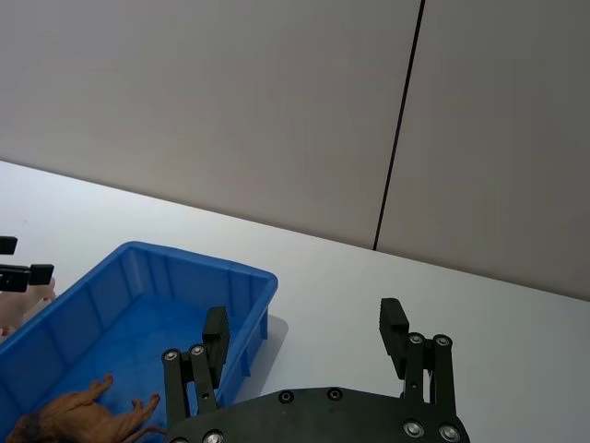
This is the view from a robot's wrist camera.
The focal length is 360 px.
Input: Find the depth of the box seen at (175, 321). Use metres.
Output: about 0.387 metres
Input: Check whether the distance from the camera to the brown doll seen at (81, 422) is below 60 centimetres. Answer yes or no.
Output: yes
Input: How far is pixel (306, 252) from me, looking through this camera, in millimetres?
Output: about 509 millimetres
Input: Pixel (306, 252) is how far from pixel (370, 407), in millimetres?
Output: about 399 millimetres
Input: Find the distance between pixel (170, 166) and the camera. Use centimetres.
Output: about 58.4 centimetres
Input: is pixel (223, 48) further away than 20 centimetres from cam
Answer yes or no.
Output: yes
